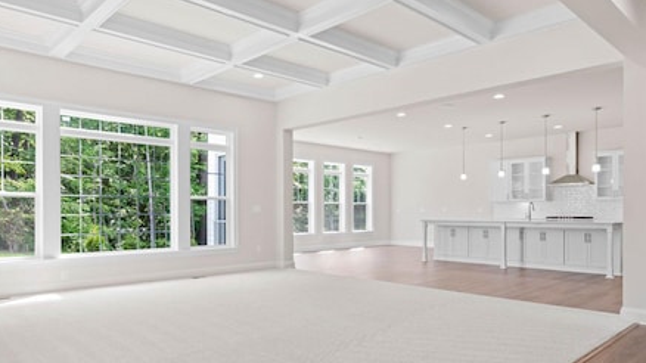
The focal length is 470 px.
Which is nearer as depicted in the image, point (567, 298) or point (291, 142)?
point (567, 298)

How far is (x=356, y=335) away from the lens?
3.81m

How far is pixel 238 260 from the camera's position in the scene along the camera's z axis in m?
7.57

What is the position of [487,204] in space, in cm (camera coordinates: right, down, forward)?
(414, 59, 1218)

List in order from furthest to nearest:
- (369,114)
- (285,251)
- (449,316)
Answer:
(285,251), (369,114), (449,316)

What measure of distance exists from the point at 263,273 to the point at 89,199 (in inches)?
110

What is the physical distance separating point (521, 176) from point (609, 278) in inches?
173

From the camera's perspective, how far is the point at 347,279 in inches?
271

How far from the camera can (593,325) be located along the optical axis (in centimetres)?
432

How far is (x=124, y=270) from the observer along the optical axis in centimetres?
623

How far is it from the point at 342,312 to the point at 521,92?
4.41m

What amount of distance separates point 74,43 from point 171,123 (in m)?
1.92

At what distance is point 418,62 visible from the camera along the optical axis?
19.8 ft

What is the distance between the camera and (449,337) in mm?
3807

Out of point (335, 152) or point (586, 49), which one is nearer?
point (586, 49)

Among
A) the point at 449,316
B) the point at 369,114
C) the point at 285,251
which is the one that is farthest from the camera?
the point at 285,251

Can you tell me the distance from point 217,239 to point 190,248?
0.63 meters

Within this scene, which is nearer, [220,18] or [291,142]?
[220,18]

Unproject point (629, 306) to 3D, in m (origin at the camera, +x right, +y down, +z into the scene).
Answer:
(2.87, 1.18, 4.59)

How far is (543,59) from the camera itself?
199 inches

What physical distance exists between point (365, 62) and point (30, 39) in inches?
158

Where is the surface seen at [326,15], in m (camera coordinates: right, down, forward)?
(0.03, -1.61, 4.63)

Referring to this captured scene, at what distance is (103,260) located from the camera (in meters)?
6.05
